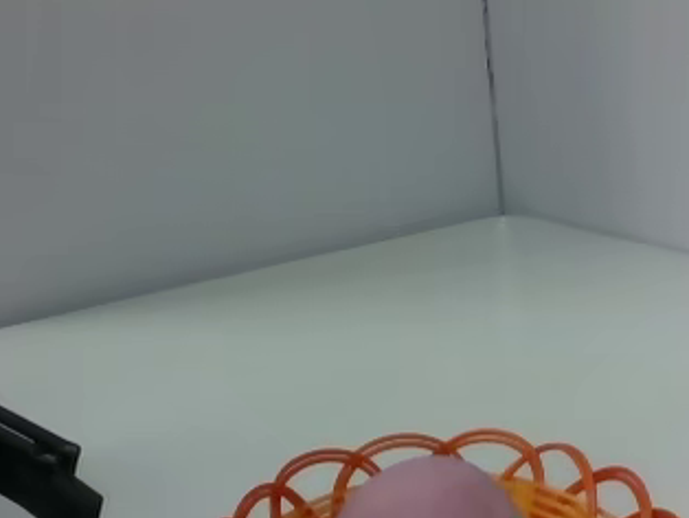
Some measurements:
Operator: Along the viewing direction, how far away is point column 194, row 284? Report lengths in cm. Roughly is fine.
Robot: 89
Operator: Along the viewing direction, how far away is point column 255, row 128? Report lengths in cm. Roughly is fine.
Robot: 90
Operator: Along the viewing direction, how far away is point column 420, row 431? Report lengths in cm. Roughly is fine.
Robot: 58
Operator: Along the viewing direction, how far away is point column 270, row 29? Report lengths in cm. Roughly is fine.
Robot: 89
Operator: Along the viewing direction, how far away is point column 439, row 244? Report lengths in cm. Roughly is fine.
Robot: 92
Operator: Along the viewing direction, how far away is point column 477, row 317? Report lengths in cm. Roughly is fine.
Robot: 74
